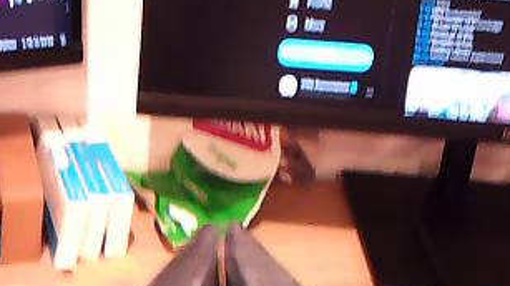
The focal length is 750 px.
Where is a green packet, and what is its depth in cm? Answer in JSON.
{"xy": [223, 163], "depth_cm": 62.9}
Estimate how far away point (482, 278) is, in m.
0.556
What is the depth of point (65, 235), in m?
0.532
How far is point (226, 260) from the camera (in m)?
0.115
